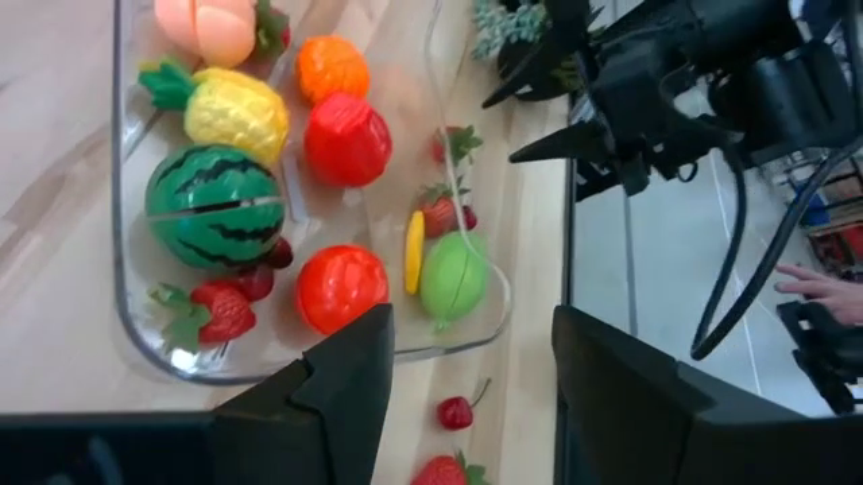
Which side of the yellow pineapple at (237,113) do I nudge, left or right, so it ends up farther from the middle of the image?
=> right
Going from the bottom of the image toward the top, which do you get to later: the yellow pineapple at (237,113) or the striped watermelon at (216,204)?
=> the yellow pineapple
